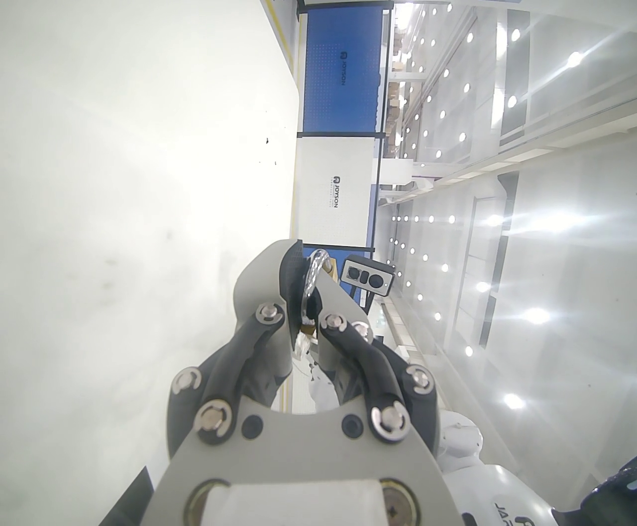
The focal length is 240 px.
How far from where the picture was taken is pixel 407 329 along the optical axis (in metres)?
6.464

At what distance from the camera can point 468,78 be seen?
433.4 cm

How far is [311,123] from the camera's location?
298.0 centimetres

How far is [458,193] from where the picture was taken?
5153mm

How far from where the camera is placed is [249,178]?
41.0cm

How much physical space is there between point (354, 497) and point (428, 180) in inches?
246.98

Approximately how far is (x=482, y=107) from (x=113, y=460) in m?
5.944

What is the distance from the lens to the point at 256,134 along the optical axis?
421mm

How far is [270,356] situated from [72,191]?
162 millimetres

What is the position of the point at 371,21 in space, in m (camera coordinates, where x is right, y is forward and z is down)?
(0.726, 2.638, -2.843)

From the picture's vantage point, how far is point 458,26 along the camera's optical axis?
3951 millimetres

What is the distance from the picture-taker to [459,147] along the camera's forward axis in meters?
4.811

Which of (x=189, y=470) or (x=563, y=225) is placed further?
(x=563, y=225)

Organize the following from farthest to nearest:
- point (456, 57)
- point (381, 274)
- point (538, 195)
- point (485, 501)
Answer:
point (456, 57) > point (538, 195) > point (485, 501) > point (381, 274)

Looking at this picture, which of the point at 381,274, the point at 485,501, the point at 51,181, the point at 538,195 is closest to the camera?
the point at 51,181

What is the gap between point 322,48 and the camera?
9.151 ft

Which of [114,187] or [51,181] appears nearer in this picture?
[51,181]

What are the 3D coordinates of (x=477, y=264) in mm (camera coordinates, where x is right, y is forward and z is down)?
(3418, 4738, 50)

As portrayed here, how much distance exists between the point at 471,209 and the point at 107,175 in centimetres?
594.9

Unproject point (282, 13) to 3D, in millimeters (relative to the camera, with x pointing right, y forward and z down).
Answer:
(-277, 2263, -2523)

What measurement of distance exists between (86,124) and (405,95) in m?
7.077

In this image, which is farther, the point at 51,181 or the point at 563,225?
the point at 563,225

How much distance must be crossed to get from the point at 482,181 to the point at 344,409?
587.0 cm
